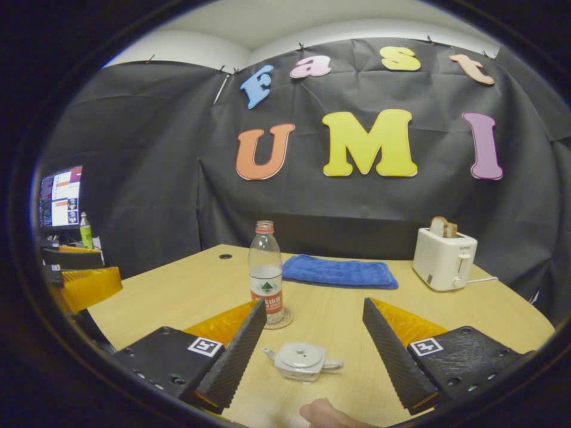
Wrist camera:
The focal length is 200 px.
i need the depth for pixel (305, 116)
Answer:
~0.800 m
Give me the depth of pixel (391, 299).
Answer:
~0.382 m
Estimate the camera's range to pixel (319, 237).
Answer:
~0.755 m
